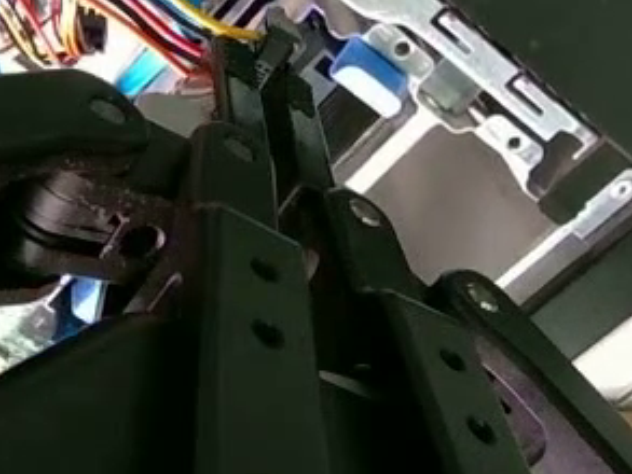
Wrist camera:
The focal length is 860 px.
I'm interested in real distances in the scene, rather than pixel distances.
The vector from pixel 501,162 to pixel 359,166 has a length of 0.078 m.
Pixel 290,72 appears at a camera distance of 0.159 m.
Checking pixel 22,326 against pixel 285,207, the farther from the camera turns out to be pixel 22,326.
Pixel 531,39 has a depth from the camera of 0.172 m.
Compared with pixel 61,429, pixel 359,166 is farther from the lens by 0.135 m.
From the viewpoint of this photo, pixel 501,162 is 0.269 m away.
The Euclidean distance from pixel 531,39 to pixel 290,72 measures 0.049 m.
